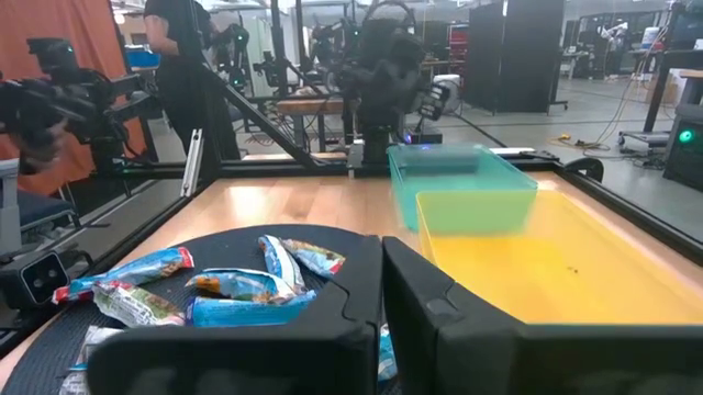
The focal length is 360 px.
### depth from camera for point (380, 249)
I need it in cm. Answer in a sentence.
It's roughly 9.2 cm from the lens.

### I need to know which of point (188, 178) and point (492, 60) is farther from the camera. Answer in a sentence.
I think point (492, 60).

### How far into the scene is point (289, 209), counting from the camera, in cm? Tell me briefly.
61.5 cm from the camera.

### what is distance of point (575, 130) to the camera
I need it in cm. Tell me briefly.
About 455.7 cm from the camera.

### I want to know how far point (84, 40) is from the camera. I need it in cm. Tell me briefly.
257.9 cm from the camera.

### please estimate depth for point (382, 135)
I need it in cm. Answer in a sentence.
That's 73.9 cm.

